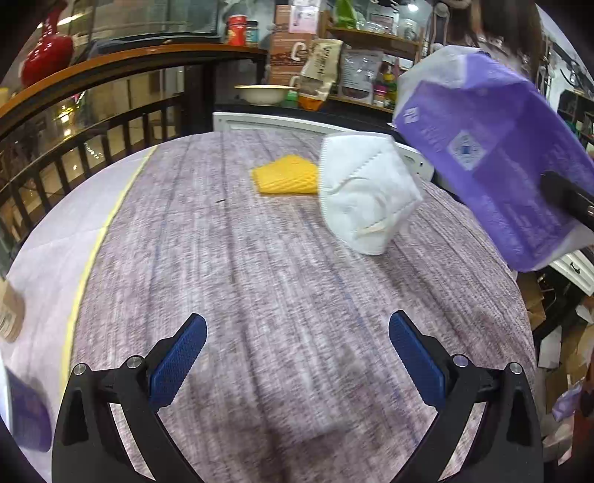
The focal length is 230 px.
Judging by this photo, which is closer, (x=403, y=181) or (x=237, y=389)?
(x=237, y=389)

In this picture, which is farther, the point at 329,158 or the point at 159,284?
the point at 329,158

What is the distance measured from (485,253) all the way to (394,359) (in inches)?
9.02

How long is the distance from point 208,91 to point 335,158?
1299mm

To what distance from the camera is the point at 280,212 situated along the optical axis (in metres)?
0.257

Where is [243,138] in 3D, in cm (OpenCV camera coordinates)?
(-12.2, -24.9, 45.8)

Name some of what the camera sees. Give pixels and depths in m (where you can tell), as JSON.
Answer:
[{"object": "yellow foam net", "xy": [286, 174]}, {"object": "purple-grey tablecloth", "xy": [259, 279], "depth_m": 0.186}, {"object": "dark railing", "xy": [105, 145]}, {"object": "beige bowl", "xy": [263, 94], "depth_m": 0.616}, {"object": "white folded face mask", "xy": [366, 193], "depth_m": 0.196}]

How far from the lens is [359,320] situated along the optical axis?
165mm

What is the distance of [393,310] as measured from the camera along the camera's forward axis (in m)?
0.172

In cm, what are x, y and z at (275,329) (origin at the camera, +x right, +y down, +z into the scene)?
(-1.6, 5.7, 15.4)

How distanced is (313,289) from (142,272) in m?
0.158

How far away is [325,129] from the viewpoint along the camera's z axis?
61.2 cm

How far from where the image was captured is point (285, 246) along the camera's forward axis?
0.216 m

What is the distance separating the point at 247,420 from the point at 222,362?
0.140ft

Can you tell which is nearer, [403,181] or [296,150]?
[403,181]

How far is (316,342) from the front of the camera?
0.150m

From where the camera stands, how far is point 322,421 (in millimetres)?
109

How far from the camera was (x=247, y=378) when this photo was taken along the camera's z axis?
4.96 inches
